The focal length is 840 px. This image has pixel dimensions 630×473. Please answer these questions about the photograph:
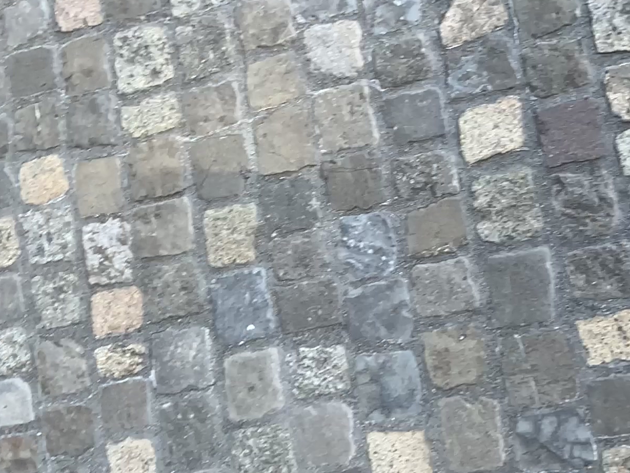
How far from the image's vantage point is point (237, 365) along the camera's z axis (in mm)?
1286

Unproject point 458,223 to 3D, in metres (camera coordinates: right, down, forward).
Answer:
(0.21, -0.02, 1.21)

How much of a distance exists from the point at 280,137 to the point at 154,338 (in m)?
0.37

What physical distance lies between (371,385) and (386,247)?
0.20m

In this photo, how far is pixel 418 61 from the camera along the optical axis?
49.7 inches

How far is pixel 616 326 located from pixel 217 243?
61 cm

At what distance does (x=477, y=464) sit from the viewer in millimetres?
1146

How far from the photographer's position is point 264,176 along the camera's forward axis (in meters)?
1.32

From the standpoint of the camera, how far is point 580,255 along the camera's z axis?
114 cm

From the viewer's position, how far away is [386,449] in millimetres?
1191

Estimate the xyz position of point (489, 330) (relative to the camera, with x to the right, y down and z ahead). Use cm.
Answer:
(25, 13, 117)

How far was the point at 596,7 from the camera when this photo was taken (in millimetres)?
1187

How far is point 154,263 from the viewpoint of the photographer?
136 centimetres

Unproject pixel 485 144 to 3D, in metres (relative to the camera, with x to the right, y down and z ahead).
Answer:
(0.25, -0.13, 1.21)

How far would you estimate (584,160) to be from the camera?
1.16 meters

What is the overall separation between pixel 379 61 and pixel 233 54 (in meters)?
0.25
